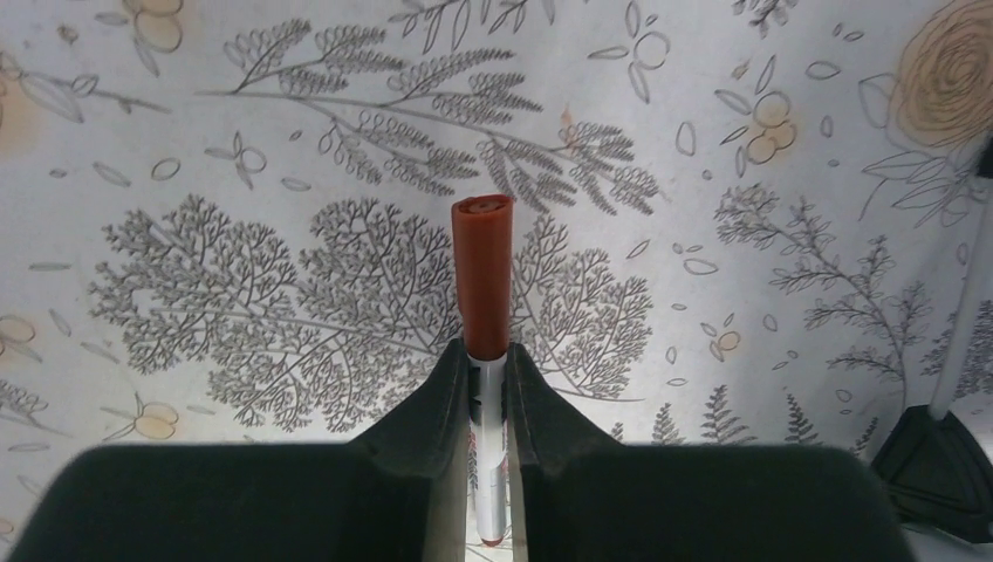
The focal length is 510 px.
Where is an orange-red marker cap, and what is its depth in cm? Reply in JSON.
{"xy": [480, 213], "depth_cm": 9.7}
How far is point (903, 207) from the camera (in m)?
0.145
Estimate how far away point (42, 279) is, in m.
0.125
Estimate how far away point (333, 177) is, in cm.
12.1
